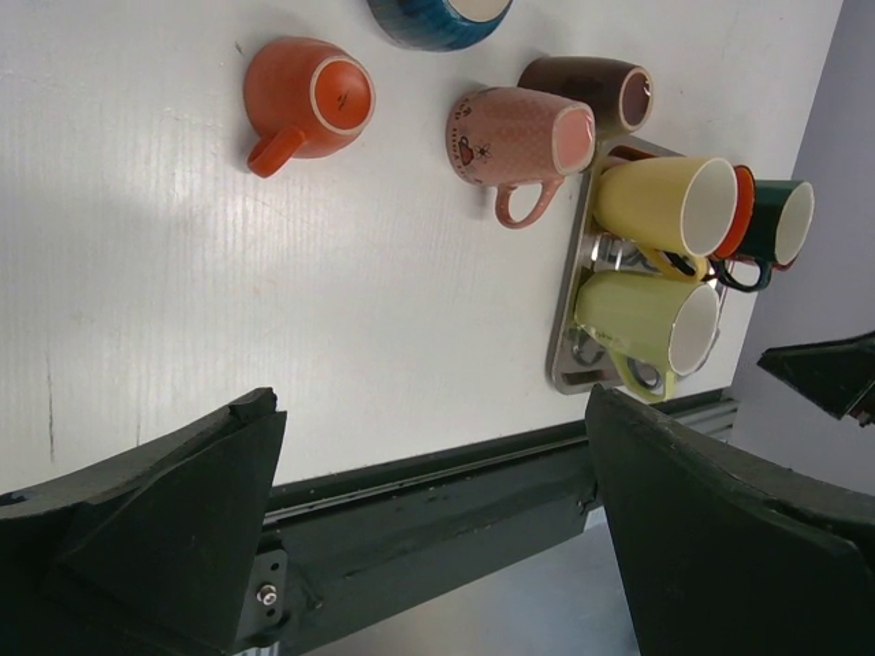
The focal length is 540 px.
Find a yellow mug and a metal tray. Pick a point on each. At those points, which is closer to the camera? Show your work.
Yellow mug: pixel (654, 320), depth ≈ 45.0 cm
Metal tray: pixel (579, 362), depth ≈ 55.8 cm
Depths: 45.0 < 55.8
Answer: yellow mug
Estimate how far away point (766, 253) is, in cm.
54.4
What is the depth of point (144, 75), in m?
0.26
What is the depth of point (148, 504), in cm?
8.2
